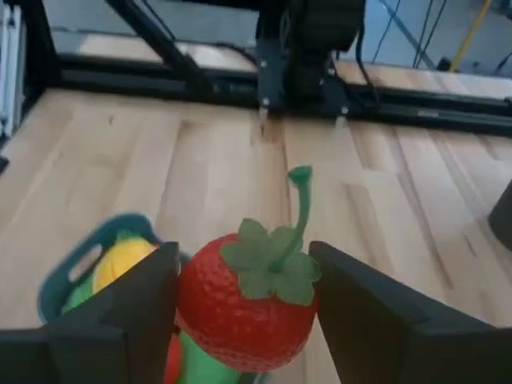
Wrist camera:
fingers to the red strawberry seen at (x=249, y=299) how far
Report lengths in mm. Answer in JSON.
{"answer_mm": 21}

